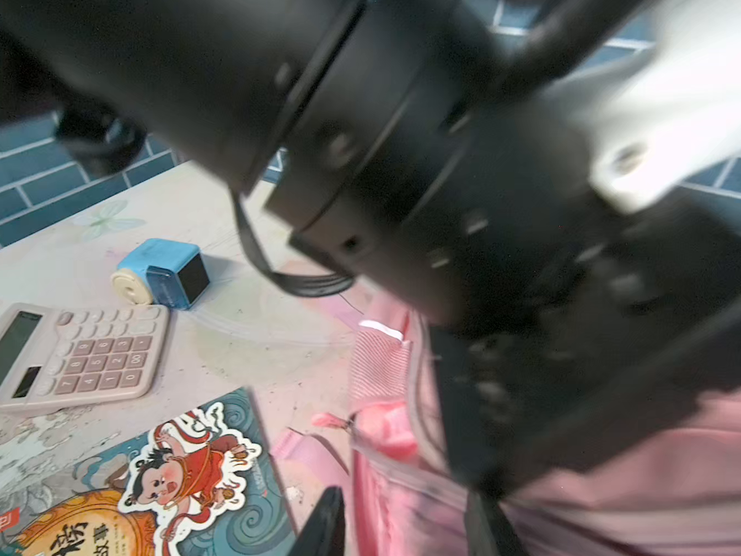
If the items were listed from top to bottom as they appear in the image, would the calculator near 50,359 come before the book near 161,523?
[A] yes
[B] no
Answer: [A]
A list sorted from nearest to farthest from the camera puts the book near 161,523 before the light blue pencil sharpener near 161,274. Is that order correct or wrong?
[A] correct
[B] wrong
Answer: [A]
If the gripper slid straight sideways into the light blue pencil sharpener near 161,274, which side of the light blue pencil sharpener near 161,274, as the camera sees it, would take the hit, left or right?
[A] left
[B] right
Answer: [B]
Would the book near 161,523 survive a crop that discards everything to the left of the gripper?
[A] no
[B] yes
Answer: [A]
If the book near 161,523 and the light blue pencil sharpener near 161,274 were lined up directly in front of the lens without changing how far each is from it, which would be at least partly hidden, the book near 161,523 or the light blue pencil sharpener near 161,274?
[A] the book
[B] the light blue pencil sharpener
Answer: [B]
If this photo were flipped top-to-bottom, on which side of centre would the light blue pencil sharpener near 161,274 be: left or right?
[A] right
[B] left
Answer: [B]
